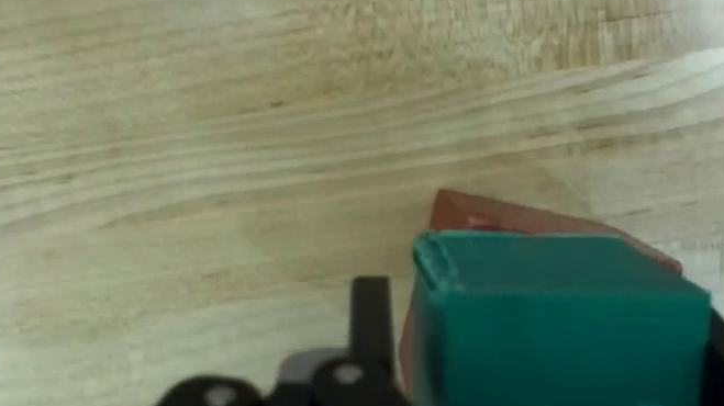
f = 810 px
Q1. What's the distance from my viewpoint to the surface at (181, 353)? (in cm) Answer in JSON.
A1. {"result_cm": 22.9}

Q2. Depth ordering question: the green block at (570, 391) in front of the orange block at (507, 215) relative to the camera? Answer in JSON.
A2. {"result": true}

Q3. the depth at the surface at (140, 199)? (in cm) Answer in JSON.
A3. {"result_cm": 22.2}

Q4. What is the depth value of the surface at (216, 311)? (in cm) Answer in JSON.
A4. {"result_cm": 22.7}

